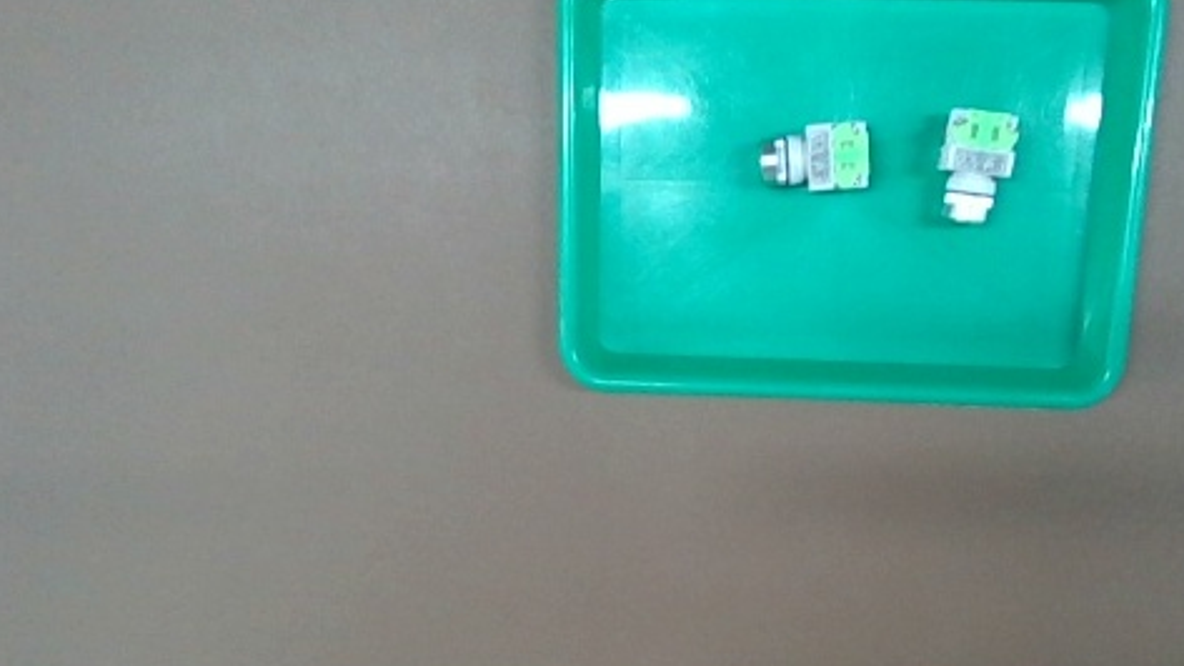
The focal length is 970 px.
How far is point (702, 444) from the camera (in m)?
0.62
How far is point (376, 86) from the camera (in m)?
0.58
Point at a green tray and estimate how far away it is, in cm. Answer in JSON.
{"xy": [854, 376], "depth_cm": 59.8}
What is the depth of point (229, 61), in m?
0.58
